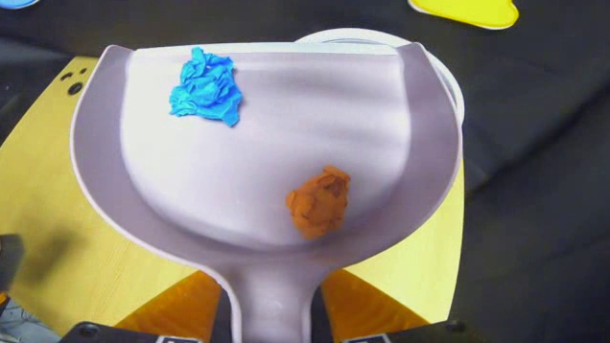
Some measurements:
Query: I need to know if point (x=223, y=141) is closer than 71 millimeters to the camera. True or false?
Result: False.
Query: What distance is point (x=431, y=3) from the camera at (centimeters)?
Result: The camera is 16.2 centimeters from point (x=431, y=3).
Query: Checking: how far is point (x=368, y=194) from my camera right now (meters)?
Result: I'd say 0.166 meters.
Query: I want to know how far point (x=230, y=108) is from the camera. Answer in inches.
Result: Approximately 6.7 inches.
